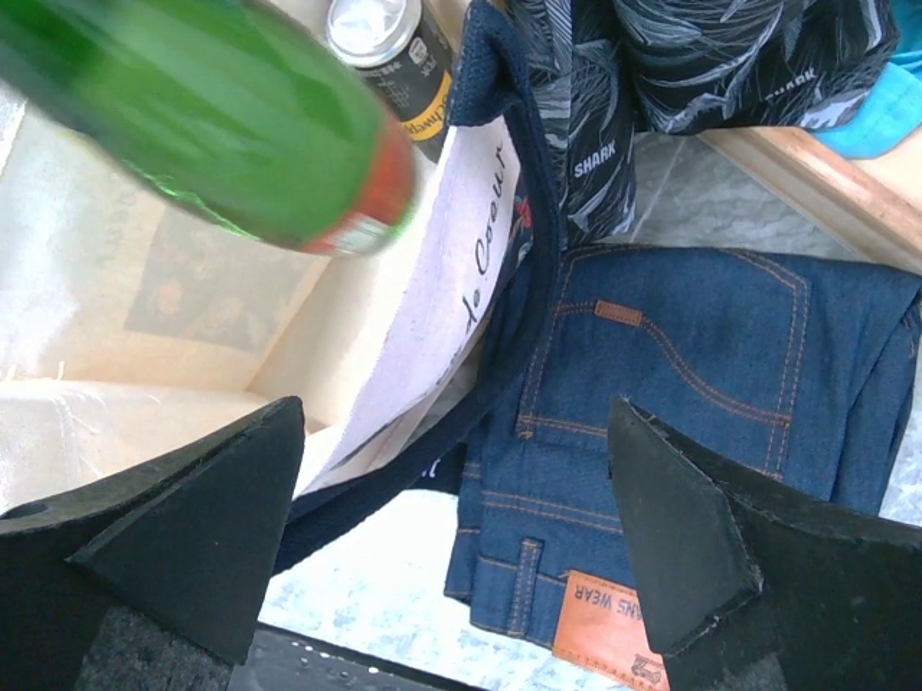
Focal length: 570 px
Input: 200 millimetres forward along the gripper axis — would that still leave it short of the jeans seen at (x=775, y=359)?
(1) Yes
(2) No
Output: 2
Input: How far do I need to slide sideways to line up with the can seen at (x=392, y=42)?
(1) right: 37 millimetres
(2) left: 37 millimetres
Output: 2
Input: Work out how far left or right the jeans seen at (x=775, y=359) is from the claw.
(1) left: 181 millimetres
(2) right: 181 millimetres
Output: 2
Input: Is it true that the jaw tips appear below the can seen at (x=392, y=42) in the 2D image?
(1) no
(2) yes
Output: 2
